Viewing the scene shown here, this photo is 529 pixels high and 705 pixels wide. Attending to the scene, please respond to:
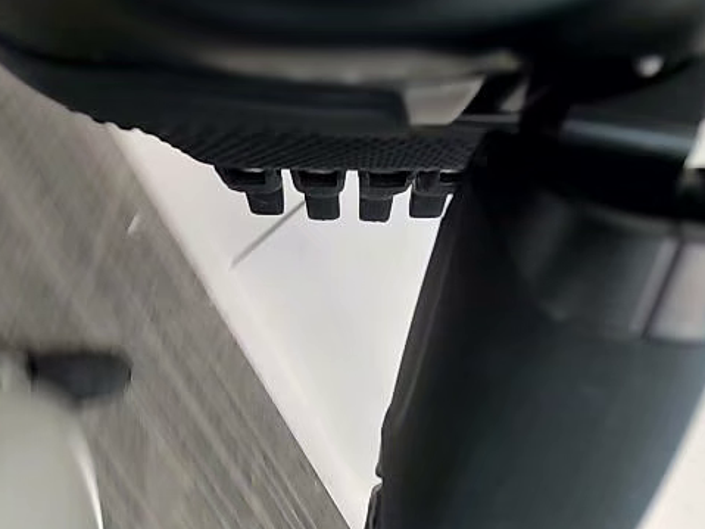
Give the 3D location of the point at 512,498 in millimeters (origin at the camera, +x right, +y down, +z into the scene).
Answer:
(19, 28, 50)

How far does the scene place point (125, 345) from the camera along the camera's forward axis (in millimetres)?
561

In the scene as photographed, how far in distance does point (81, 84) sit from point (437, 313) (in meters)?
0.049

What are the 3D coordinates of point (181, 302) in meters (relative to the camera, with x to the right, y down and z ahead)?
(-0.245, 0.055, 0.619)

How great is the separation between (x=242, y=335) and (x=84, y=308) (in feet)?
0.660

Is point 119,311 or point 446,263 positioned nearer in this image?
point 446,263

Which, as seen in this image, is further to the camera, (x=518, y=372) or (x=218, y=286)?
(x=218, y=286)

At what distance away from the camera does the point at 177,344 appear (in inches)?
23.49

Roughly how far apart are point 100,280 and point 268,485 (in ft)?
1.199

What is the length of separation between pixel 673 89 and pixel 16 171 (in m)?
0.691

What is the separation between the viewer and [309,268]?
45.0 cm

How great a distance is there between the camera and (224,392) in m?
0.615

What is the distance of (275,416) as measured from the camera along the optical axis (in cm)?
64.7

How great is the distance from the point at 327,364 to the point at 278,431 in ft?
0.705

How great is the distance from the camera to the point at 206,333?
62.7 centimetres

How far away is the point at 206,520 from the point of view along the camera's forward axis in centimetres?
54.7

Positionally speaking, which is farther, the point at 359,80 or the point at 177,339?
the point at 177,339

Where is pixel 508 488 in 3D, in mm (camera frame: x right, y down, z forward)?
(18, 26, 50)

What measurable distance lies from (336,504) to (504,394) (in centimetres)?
71.0

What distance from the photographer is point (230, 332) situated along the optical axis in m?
0.637

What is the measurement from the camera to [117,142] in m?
0.635
